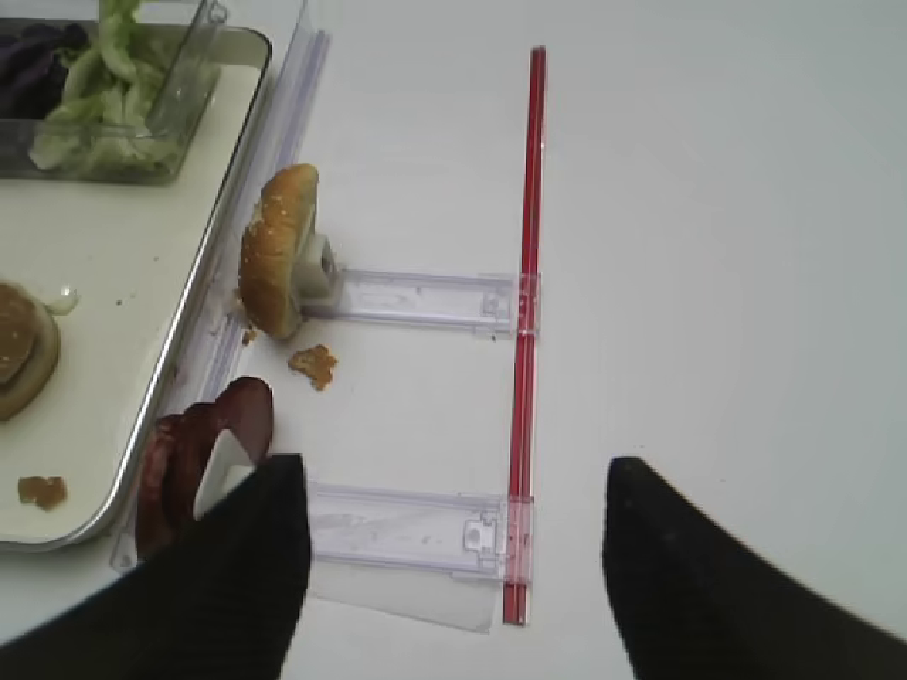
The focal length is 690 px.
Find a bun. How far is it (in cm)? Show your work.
Position in the image: (278, 230)
Endpoints: (265, 330), (286, 168)
Apparent span = √((286 - 265)² + (330 - 168)²) = 163 px
Physical span ≈ 8.2 cm
Distance from the camera = focal length · physical span / apparent span = 690 · 8.2 / 163 = 34.7 cm
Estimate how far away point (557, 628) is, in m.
0.304
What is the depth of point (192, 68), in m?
0.456
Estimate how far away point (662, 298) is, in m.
0.396
